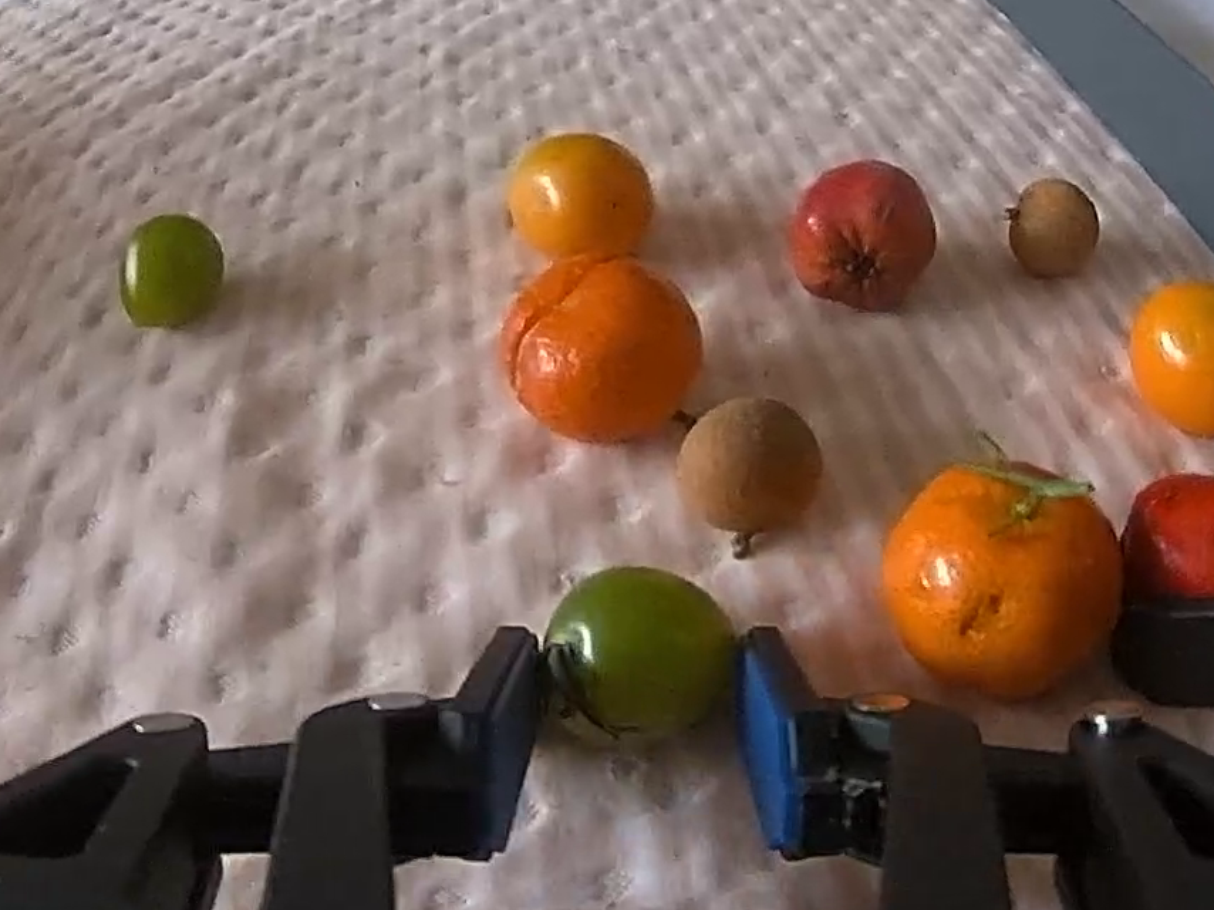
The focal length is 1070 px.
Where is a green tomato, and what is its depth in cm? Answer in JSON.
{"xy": [640, 651], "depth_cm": 14.5}
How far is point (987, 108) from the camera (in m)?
0.32
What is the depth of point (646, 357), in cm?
20.5
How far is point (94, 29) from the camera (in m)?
0.42
